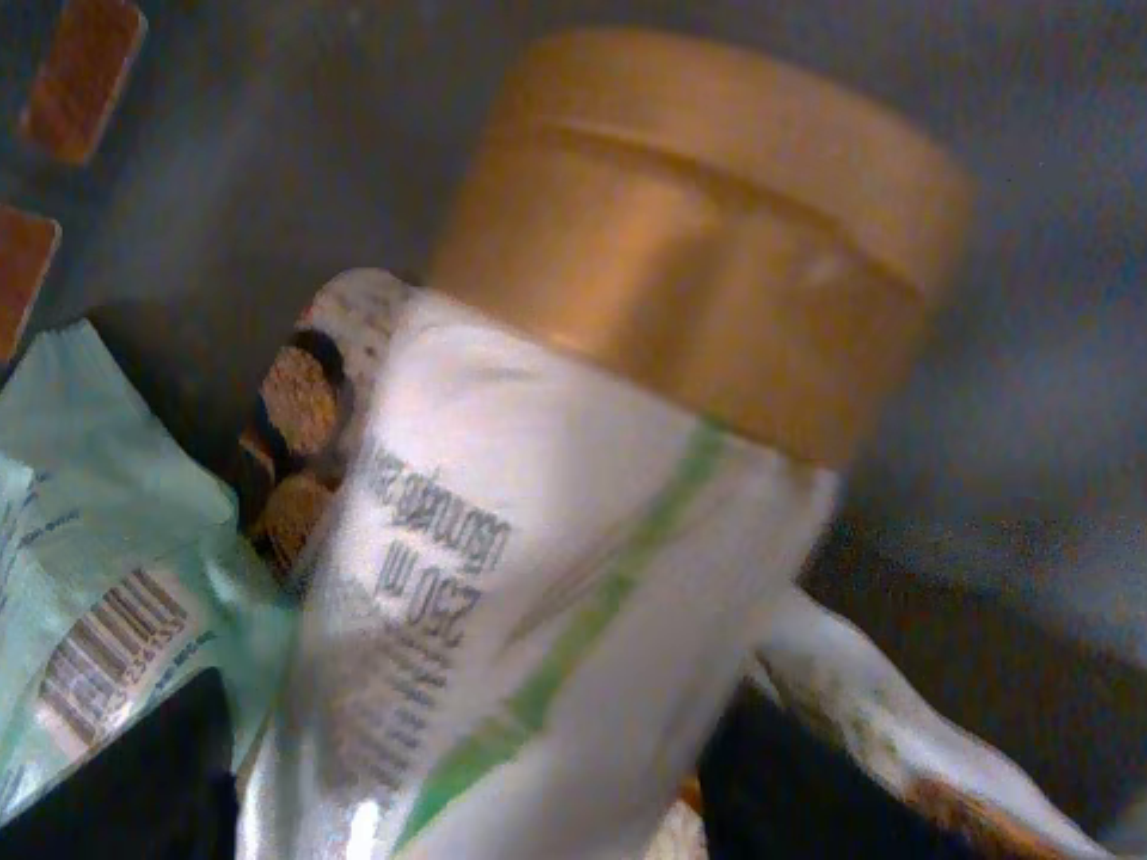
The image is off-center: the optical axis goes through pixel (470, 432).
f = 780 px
Estimate the camera-relative 3D coordinates of the teal packet. Units: centimeters. Axes: x right, y down, z forward. Answer: -5.2, 2.3, 10.8
in camera coordinates (x right, y down, z forward), what is the position of the barcode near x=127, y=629? use centimeters. Answer: -4.6, 2.7, 10.5
